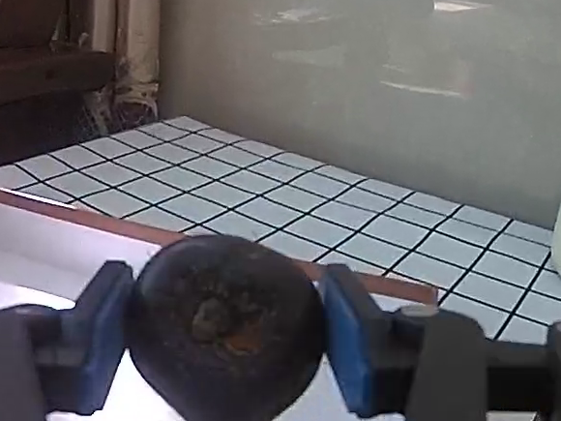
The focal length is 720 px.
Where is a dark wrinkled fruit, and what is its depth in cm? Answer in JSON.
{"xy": [222, 347], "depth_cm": 12.1}
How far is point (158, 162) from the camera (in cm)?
65.9
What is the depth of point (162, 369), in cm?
12.1
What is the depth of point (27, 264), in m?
0.447
